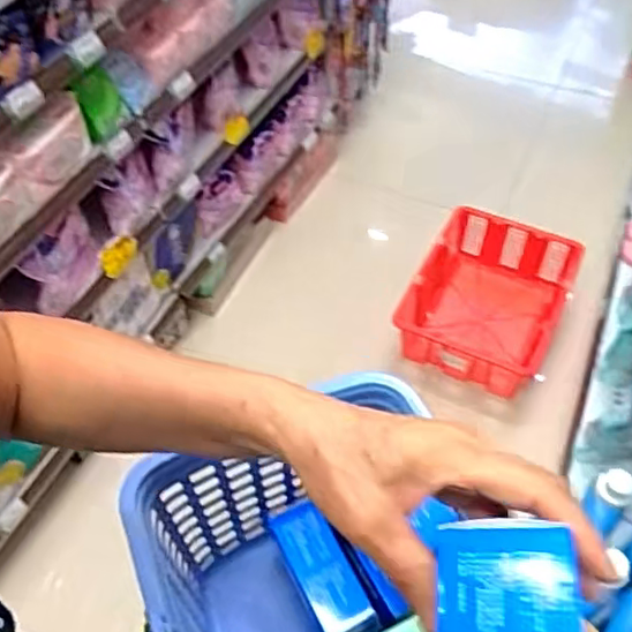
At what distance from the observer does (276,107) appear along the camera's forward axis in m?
1.826

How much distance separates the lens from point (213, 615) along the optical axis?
74.6cm

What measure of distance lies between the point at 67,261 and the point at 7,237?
18.7 cm

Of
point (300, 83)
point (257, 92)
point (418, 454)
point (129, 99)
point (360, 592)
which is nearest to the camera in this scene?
point (418, 454)

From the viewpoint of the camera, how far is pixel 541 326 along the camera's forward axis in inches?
68.49

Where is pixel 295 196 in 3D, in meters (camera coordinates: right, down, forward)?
(-0.058, -0.343, 2.040)

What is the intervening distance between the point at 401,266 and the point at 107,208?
984mm

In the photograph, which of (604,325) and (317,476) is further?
(604,325)

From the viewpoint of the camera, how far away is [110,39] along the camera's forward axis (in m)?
1.142

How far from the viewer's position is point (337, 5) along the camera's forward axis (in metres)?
1.832

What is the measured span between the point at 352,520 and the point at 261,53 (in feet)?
5.032

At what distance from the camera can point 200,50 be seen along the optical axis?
1.423 m

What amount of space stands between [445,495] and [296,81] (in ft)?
5.599

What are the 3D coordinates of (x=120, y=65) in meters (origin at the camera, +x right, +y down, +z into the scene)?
(-0.355, -0.456, 1.285)

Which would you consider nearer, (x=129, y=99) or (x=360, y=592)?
(x=360, y=592)

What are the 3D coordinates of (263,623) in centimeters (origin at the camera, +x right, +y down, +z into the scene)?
(-5.3, 30.9, 72.0)

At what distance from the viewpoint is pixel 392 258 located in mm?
2086

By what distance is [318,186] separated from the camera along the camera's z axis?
2.054m

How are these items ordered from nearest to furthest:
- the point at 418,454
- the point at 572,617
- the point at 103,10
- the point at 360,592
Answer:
the point at 572,617 < the point at 418,454 < the point at 360,592 < the point at 103,10

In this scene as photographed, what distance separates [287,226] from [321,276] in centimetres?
18.2

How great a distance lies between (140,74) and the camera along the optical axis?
1.298 m

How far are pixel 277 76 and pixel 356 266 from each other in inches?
24.10

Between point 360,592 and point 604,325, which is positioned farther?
point 604,325
